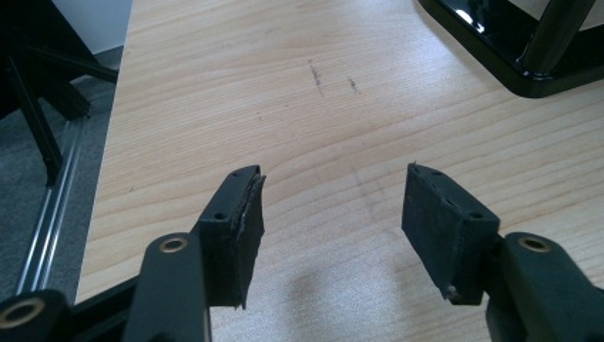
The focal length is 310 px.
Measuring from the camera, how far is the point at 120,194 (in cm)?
18.0

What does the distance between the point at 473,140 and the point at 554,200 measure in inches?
1.75

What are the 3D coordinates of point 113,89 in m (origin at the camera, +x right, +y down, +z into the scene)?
(-0.770, -0.335, 1.251)

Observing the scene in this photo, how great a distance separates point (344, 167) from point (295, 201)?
1.25 inches

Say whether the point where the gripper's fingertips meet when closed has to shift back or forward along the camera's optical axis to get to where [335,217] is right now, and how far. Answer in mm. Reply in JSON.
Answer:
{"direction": "forward", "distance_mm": 36}

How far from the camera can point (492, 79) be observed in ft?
0.602

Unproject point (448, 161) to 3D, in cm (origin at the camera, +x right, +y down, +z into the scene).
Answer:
(7.4, -0.5, 15.6)

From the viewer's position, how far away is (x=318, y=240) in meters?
0.144

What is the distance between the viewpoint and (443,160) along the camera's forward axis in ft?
0.516

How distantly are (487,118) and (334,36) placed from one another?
0.127m

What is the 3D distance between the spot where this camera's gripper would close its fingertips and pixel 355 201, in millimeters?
43

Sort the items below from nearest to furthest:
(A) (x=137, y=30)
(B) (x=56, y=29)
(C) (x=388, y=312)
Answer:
(C) (x=388, y=312) < (A) (x=137, y=30) < (B) (x=56, y=29)

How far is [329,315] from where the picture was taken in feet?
0.409

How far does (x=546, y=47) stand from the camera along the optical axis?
0.153 metres

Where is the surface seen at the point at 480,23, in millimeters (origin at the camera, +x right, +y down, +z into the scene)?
(113, -93, 194)

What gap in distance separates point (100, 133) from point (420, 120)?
123.1cm

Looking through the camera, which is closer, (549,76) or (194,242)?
(194,242)

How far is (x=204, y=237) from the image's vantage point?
0.072m

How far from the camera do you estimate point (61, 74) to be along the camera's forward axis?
107.4 cm

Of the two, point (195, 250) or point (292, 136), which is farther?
point (292, 136)

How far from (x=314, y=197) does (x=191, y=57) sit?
171mm

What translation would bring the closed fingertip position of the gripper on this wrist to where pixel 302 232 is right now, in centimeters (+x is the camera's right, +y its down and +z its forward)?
(-0.9, 2.2, 3.4)

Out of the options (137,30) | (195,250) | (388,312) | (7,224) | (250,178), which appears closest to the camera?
(195,250)

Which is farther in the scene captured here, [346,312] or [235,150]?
[235,150]

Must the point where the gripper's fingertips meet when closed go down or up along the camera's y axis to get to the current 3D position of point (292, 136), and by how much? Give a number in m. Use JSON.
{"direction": "up", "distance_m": 0.028}

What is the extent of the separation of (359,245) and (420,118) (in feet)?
0.275

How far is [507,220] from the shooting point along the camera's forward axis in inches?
5.29
